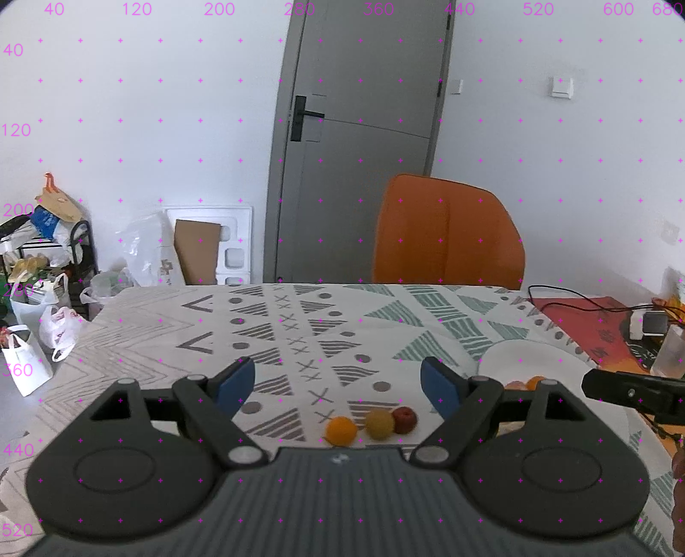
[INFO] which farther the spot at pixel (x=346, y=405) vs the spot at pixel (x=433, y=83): the spot at pixel (x=433, y=83)
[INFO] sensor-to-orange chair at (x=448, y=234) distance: 0.80 m
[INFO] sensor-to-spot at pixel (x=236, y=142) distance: 1.36 m
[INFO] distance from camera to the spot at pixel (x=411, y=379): 0.31 m
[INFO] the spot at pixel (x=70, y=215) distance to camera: 1.13 m
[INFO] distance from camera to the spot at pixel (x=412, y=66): 1.37 m
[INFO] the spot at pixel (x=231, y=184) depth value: 1.45 m
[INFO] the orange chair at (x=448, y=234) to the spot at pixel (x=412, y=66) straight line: 1.18 m
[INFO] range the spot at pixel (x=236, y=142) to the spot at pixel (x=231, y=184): 0.21 m
